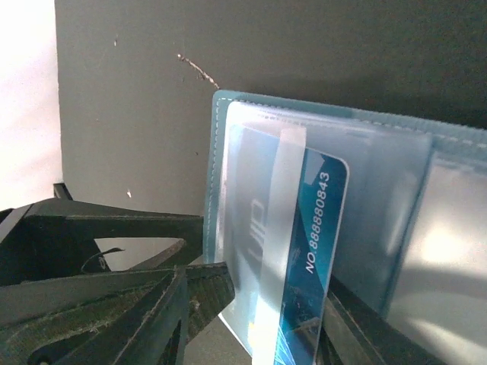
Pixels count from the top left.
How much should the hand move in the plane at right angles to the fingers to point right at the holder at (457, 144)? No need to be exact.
2 inches right, 2 inches up

